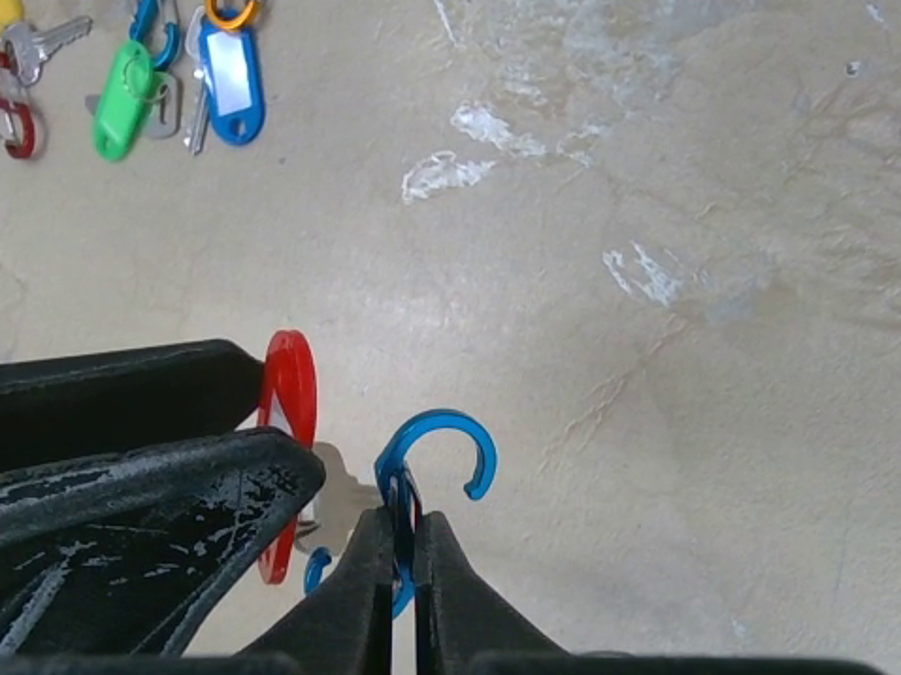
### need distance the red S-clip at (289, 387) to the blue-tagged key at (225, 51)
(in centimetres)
21.4 cm

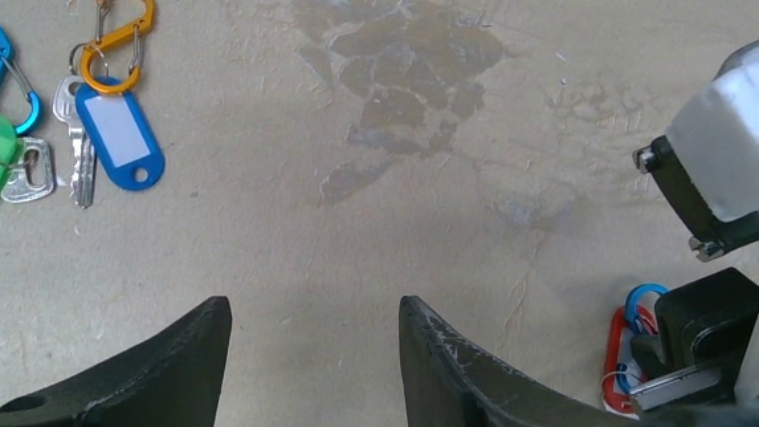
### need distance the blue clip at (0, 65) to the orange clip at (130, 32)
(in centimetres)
5.0 cm

